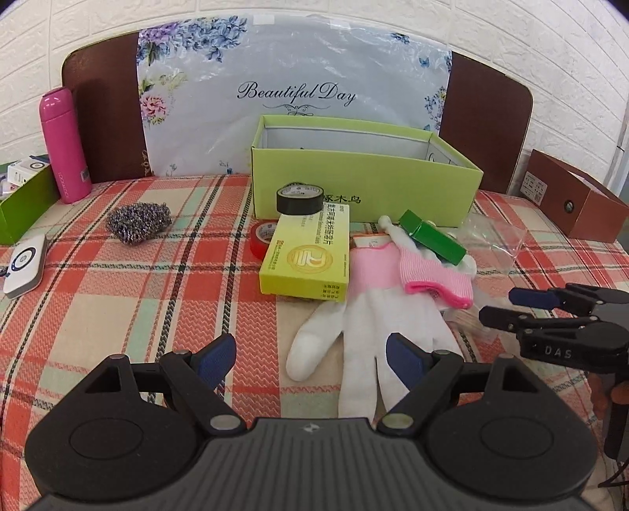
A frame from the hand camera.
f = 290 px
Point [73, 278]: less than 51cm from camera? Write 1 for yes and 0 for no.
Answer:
1
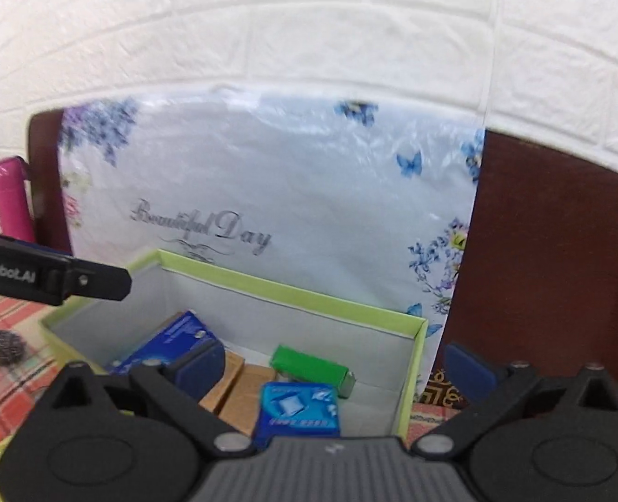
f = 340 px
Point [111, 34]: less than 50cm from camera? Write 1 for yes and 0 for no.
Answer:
1
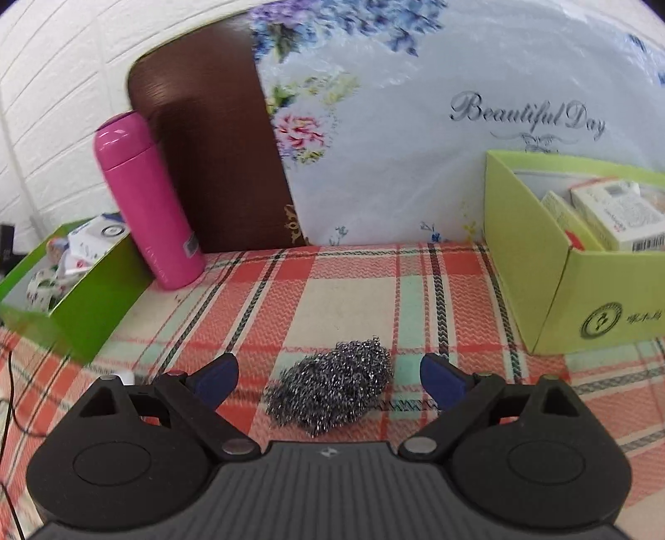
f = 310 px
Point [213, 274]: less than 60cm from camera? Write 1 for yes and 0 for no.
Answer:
1
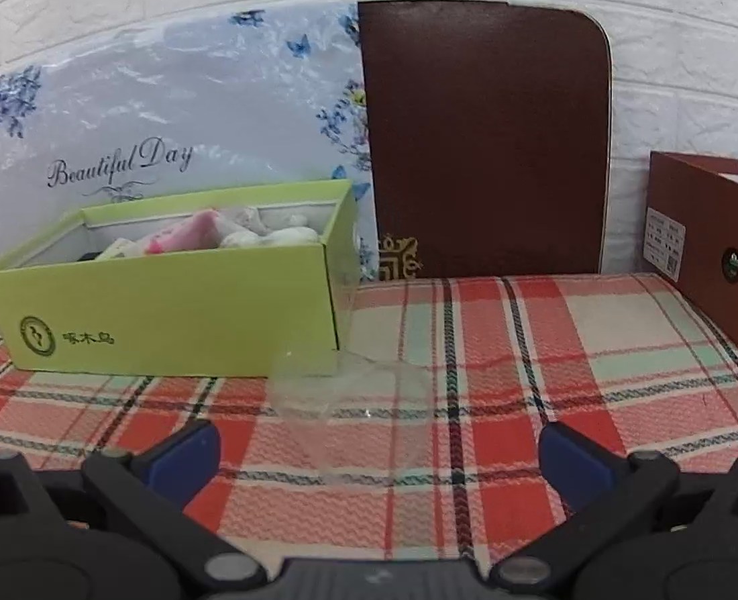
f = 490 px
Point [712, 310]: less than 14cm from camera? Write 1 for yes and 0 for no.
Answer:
0
